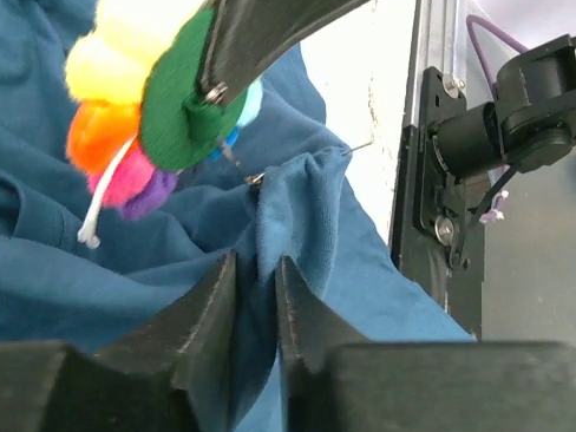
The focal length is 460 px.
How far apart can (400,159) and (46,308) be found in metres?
0.344

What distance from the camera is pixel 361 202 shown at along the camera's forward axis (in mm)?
380

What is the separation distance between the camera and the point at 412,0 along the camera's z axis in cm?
52.8

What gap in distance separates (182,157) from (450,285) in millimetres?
367

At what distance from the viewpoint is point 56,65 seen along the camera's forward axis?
231 millimetres

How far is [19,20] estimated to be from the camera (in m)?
0.231

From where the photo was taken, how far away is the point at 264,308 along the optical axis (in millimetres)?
132

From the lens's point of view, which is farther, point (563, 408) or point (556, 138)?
point (556, 138)

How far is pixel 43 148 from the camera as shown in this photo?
0.225m

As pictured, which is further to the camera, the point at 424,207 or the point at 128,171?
the point at 424,207

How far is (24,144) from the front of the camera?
0.215 metres

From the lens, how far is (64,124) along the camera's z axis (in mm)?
230

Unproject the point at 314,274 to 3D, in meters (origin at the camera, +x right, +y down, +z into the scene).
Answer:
(0.009, 0.020, 0.158)

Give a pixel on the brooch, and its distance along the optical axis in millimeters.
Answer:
(150, 71), 92 millimeters

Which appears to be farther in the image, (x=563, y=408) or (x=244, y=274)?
(x=244, y=274)

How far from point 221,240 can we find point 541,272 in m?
0.481

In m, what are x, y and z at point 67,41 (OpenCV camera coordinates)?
(-0.118, -0.093, 0.242)

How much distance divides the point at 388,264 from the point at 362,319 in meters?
0.054
